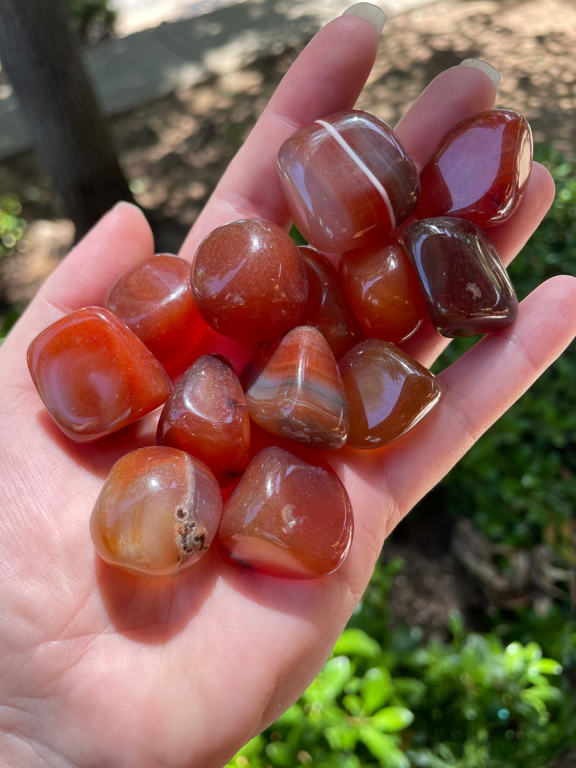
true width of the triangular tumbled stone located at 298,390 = 0.023 m
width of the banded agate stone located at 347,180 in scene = 0.028 m
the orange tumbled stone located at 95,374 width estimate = 0.024 m
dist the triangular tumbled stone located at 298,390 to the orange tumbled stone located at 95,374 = 0.040 m
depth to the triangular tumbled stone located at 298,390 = 0.188 m
